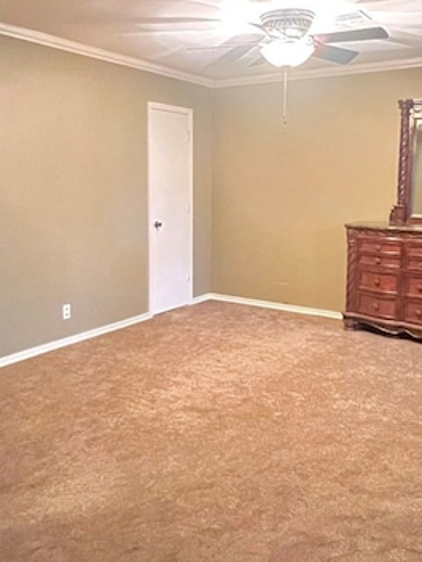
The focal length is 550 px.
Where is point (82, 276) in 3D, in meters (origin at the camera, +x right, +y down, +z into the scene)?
(-1.15, -0.07, 4.84)

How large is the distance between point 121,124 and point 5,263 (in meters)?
1.74

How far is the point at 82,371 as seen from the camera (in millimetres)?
4124

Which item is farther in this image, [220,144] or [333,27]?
[220,144]

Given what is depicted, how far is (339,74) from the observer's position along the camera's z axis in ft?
17.5

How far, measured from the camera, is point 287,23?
10.5 ft

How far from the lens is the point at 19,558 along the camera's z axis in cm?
218

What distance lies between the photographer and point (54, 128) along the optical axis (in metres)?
4.36

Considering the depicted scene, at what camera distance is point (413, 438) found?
125 inches

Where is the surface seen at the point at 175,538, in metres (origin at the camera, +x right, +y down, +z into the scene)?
(-0.15, 1.02, 2.31)

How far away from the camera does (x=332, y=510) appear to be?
8.29 feet

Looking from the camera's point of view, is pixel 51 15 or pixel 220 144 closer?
pixel 51 15

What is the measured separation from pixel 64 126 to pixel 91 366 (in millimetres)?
1964

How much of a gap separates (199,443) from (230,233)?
11.6 ft

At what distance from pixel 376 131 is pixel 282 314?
6.73 ft

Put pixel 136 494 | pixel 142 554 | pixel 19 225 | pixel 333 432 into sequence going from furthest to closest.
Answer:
1. pixel 19 225
2. pixel 333 432
3. pixel 136 494
4. pixel 142 554

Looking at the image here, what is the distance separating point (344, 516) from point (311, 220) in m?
3.70

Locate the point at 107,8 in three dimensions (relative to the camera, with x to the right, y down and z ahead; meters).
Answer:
(-0.66, -1.72, 3.31)

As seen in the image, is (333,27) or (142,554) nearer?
(142,554)

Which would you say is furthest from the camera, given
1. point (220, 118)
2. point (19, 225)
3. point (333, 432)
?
point (220, 118)

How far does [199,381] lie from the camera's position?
3990 mm

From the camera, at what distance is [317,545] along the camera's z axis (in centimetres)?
230

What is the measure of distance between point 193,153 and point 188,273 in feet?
4.34
